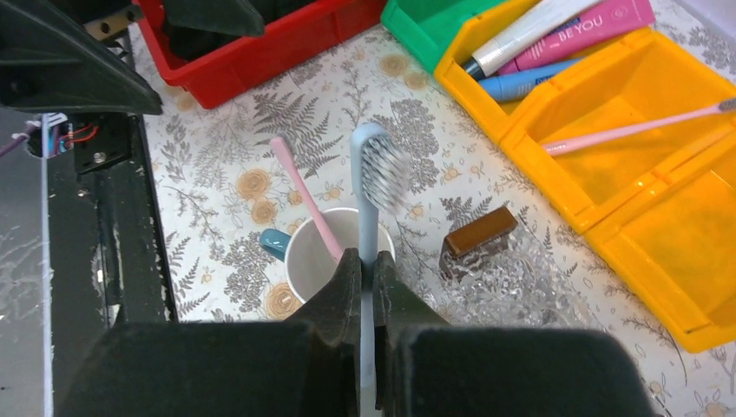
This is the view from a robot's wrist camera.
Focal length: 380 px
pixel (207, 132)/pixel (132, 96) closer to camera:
Pixel (132, 96).
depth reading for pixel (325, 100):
48.4 centimetres.
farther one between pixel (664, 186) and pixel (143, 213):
Pixel (143, 213).
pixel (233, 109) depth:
49.5 centimetres.
